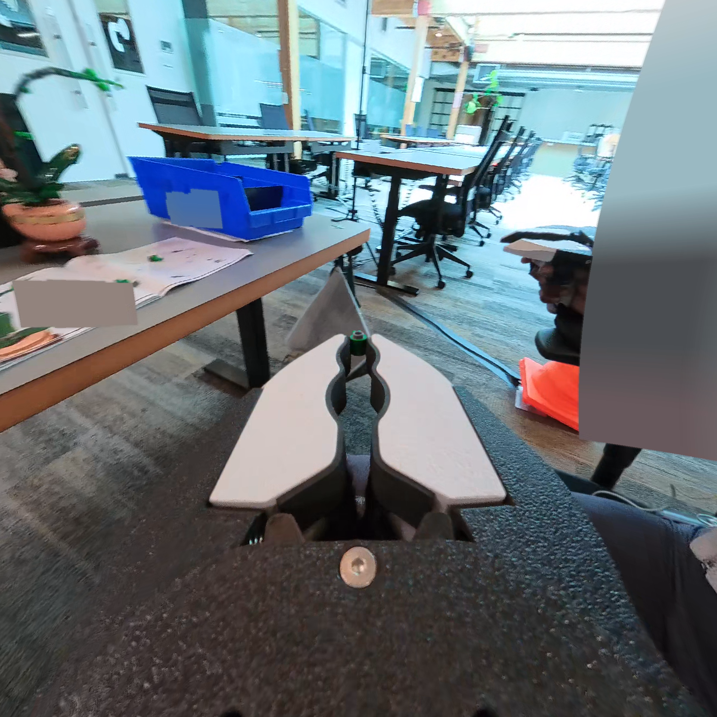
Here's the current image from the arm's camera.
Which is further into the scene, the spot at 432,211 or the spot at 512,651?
spot at 432,211
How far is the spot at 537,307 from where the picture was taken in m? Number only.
2.08
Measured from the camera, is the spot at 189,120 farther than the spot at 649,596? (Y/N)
Y.
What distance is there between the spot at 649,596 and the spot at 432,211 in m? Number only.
2.18
